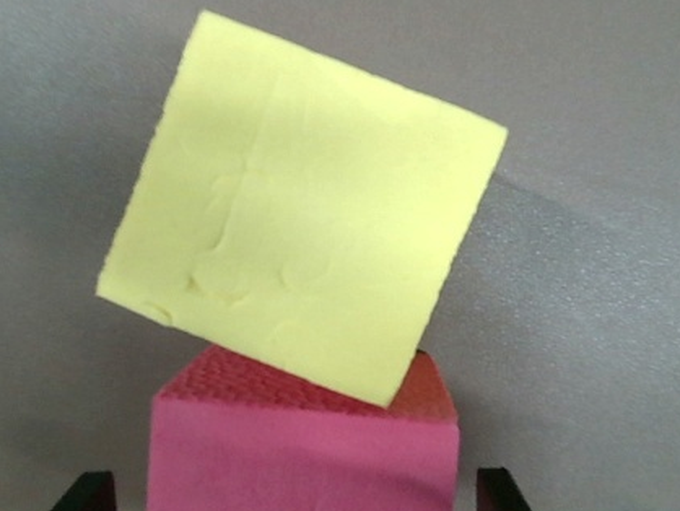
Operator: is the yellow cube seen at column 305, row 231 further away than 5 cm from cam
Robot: Yep
